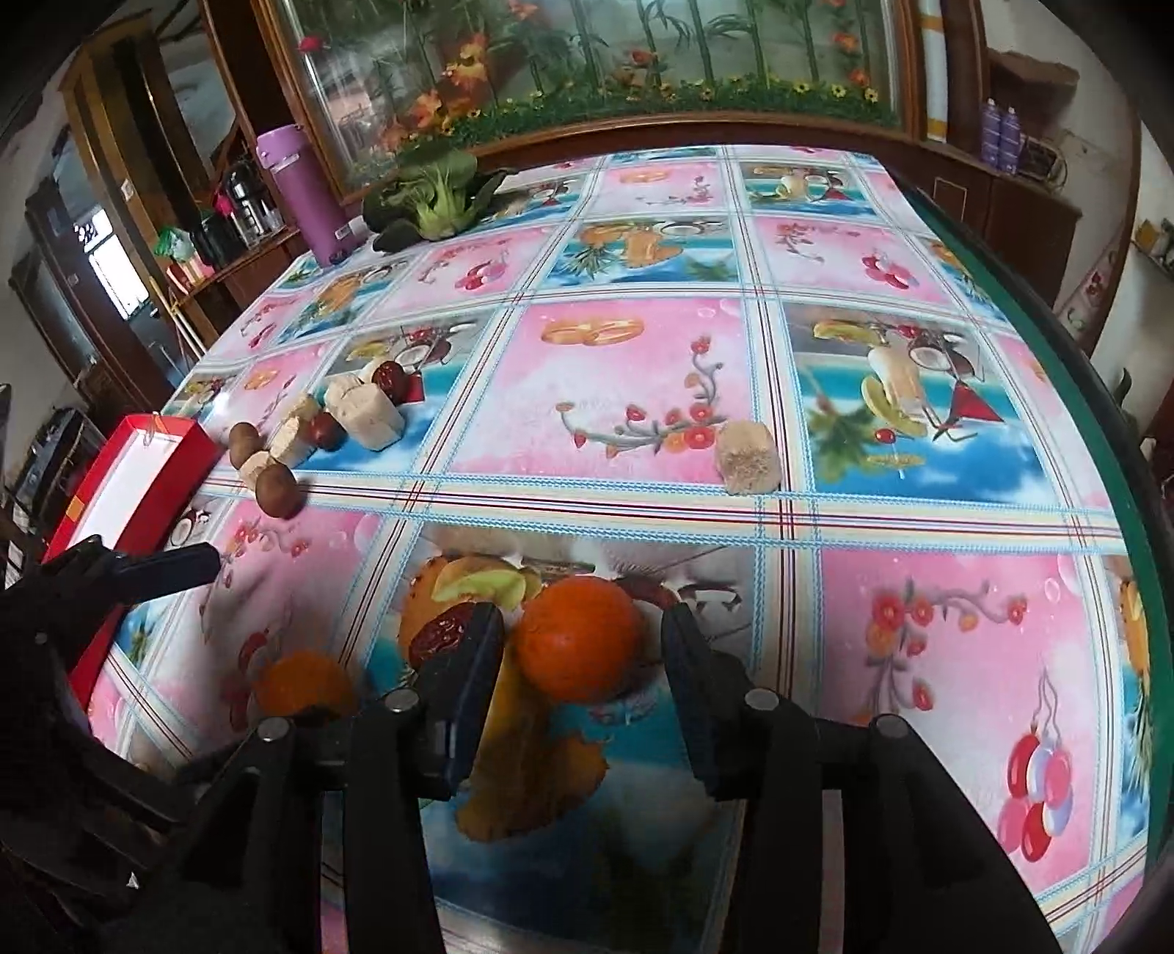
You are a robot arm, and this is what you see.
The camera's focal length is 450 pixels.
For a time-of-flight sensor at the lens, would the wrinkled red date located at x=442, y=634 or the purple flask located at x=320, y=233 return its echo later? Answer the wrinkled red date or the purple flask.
the purple flask

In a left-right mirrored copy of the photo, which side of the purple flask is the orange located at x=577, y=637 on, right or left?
left

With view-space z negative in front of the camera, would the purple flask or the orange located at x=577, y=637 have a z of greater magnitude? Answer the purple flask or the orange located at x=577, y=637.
the purple flask

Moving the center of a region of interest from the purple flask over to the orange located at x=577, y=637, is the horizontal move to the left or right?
right

